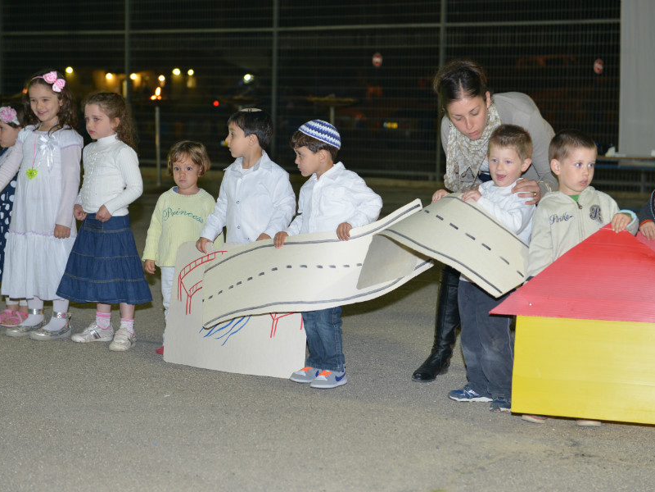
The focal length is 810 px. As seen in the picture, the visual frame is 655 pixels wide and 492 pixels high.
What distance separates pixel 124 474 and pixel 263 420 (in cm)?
72

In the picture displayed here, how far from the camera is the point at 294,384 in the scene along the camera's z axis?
3.96m

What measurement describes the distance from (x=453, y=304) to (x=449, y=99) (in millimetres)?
1018

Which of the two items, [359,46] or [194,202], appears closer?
[194,202]

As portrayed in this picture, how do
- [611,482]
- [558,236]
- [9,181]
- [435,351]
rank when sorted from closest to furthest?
[611,482] → [558,236] → [435,351] → [9,181]

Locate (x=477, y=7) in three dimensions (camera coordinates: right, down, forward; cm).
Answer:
(229, -362, 1230)

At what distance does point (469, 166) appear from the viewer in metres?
3.83

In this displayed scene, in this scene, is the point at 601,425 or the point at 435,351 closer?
the point at 601,425

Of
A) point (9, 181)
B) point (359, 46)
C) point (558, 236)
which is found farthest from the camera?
point (359, 46)

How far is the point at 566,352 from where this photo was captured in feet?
10.5

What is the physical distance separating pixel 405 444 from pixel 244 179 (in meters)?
1.68

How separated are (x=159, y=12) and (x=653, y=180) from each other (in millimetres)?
8741

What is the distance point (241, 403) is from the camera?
3.66m

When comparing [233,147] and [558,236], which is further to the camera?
[233,147]

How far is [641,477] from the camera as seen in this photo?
2874 mm

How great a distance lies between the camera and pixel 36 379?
4.01 meters

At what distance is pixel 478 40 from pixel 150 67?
5.86 metres

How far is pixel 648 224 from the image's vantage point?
3.49m

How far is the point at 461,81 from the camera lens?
3616 mm

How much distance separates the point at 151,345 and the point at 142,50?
1079 centimetres

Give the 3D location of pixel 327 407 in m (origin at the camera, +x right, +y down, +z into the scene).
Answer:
(0.00, 0.72, 3.61)

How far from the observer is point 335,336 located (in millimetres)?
3972

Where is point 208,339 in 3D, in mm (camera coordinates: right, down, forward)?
(-617, 485, 4193)
